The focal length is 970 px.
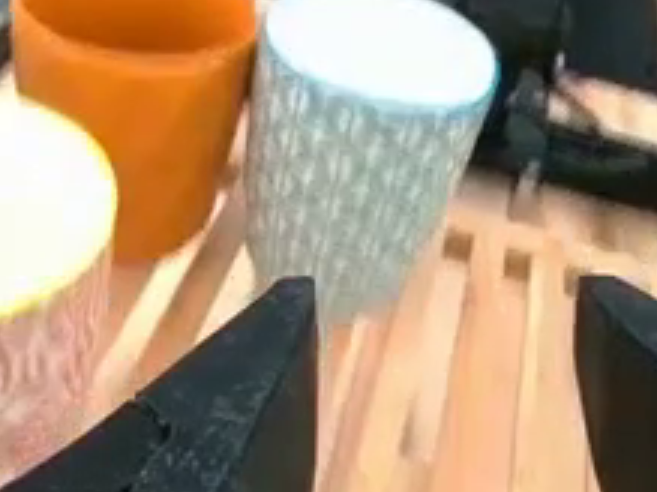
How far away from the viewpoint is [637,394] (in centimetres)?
8.8

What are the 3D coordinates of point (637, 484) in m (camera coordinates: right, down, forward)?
(0.028, 0.022, 0.090)

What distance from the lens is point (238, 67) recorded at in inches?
13.52

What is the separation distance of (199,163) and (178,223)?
0.030m

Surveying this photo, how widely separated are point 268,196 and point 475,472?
0.129 meters

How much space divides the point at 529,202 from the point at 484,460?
12.90 inches

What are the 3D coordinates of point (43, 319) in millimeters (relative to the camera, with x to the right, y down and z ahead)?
(-65, 16, 225)

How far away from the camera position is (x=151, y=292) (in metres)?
0.383

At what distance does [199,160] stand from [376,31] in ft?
0.264

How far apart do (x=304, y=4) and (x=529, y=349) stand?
0.174m

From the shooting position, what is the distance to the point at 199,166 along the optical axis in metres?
0.363

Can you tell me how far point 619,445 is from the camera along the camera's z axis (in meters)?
0.093

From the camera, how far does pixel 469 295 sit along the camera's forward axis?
43.1cm

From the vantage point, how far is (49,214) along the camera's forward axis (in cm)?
24.6

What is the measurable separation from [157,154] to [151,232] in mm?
40

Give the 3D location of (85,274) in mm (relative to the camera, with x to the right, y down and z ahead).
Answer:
(-57, 6, 234)

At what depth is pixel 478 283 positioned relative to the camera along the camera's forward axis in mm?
436

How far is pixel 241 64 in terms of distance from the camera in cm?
34.5
